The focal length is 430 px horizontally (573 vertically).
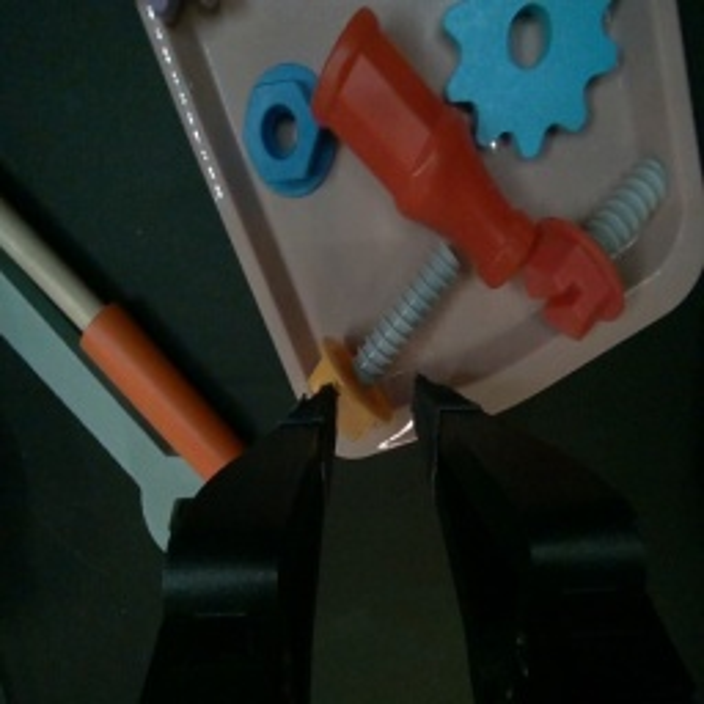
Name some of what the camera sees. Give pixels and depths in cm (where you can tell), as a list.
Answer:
- red screwdriver (457,171): 11.5 cm
- yellow nut (358,411)
- pink tray (279,235)

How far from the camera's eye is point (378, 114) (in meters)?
0.114

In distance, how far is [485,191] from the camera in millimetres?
118

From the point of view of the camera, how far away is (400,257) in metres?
0.146

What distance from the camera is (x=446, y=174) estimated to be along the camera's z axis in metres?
0.115

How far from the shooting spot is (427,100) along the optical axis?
0.373 feet

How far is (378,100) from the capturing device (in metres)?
0.113

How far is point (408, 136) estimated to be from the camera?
114 millimetres

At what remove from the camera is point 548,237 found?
0.122 metres

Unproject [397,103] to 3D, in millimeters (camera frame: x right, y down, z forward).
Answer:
(11, -48, 113)
